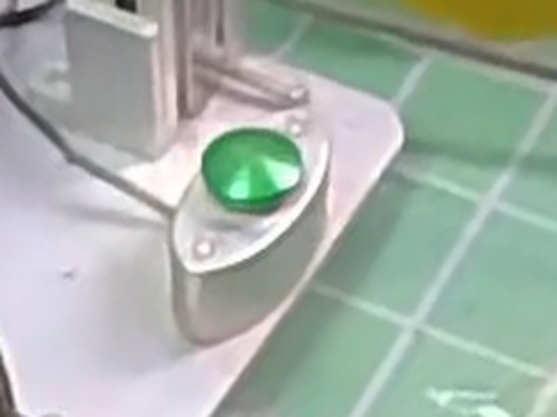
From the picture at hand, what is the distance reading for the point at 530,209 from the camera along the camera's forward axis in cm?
48.4

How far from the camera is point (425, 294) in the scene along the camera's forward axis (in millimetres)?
463

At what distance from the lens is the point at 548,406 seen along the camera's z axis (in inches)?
17.10

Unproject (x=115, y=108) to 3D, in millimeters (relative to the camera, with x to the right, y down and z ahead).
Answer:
(-42, -25, 465)

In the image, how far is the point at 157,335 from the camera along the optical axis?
42.7cm

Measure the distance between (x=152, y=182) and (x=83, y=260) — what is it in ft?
0.097

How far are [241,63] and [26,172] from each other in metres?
0.065

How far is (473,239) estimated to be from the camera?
0.474 m

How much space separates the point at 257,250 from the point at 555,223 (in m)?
0.104

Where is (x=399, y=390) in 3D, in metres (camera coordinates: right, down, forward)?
(0.030, 0.044, 0.441)

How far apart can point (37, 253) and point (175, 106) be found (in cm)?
5.7

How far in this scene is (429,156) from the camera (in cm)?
49.5

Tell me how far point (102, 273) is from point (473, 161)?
12.0 cm

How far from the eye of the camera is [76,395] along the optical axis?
41.6 cm

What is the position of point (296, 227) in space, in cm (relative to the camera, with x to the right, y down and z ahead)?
(0.4, 0.5, 42.5)

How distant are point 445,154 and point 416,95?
0.020 metres

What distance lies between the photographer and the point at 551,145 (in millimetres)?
501

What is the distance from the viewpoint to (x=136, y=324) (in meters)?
0.430
